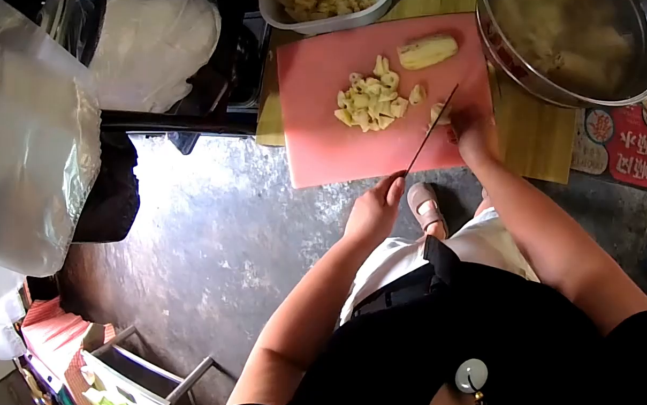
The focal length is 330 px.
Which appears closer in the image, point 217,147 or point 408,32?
point 408,32

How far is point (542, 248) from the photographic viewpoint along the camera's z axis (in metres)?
0.306

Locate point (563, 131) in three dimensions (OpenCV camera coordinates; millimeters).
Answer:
(416, -137, 459)

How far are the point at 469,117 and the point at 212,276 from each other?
140.7cm

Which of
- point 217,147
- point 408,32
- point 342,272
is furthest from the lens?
point 217,147

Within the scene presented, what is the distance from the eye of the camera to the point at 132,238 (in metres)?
1.638

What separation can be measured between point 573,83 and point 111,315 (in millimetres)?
2556

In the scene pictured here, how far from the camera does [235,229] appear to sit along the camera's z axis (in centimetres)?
145.5

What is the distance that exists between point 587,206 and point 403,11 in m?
1.099

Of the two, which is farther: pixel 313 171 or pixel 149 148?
pixel 149 148

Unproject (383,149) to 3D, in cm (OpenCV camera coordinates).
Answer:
(9.9, -9.0, 54.8)

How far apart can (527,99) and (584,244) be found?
314mm

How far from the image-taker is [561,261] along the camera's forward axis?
282mm

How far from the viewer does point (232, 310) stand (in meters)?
1.507

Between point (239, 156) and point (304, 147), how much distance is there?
90.2 cm

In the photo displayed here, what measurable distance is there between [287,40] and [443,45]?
29.6cm

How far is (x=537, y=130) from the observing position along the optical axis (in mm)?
474

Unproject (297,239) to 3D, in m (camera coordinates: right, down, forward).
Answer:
(-0.113, 0.153, 1.376)

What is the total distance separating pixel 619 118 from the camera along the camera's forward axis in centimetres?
87.2

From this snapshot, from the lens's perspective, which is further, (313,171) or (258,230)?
(258,230)

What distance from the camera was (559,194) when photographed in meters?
1.012

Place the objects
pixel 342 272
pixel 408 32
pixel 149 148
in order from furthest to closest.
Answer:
pixel 149 148 → pixel 408 32 → pixel 342 272

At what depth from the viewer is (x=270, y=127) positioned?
61.9cm
